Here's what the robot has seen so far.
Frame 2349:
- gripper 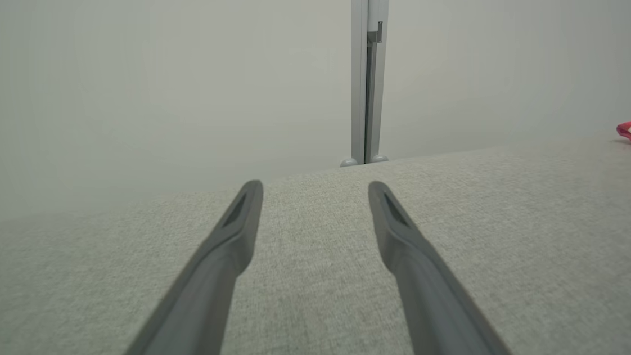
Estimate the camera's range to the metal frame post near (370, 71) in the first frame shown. About 535 mm from the camera.
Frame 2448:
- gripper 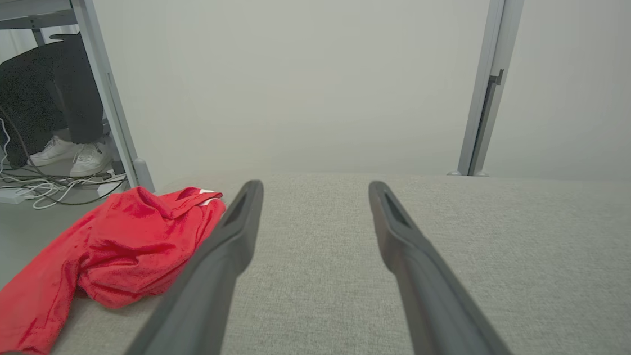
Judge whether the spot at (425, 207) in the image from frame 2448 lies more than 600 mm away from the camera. No.
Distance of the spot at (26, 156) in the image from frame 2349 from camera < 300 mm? No.
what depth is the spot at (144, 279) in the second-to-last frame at About 155 mm from the camera.
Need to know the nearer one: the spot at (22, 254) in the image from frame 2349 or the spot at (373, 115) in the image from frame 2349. That's the spot at (22, 254) in the image from frame 2349.
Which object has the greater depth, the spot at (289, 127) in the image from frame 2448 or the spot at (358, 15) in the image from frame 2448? The spot at (289, 127) in the image from frame 2448 is the more distant one.
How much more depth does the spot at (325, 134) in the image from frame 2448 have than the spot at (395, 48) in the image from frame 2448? About 127 mm further away.
